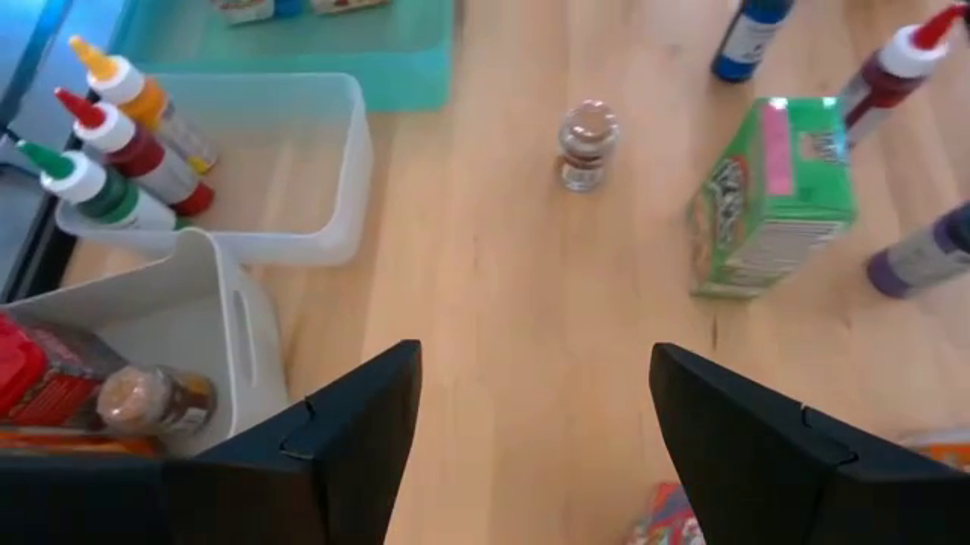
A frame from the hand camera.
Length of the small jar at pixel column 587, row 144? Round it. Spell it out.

seven centimetres

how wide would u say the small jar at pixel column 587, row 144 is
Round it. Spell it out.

four centimetres

